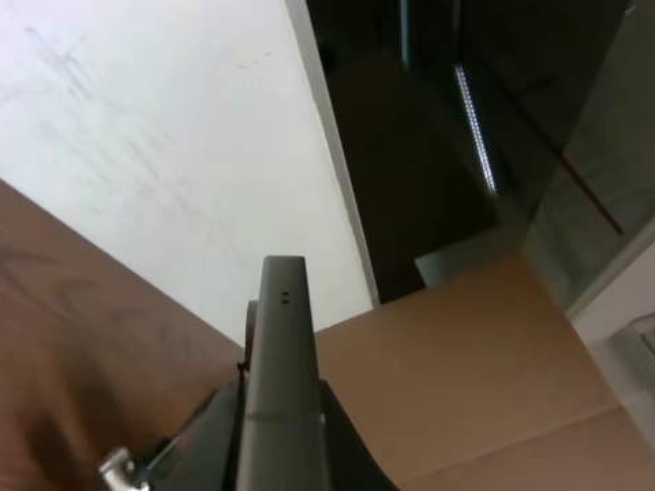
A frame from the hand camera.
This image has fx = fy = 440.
Next, the distance between the spot at <274, 401> and the white panel at <123, 137>.
roughly 47.7cm
The spot at <311, 426> is how far from the spot at <21, 198>?
roughly 54.6cm
please estimate depth for the spot at <123, 40>
roughly 38.9cm
Tell me how much more distant the spot at <588, 403> is than the spot at <311, 426>.
roughly 91.6cm
what is distance of the white panel at <123, 137> to the camera
roughly 47.6cm
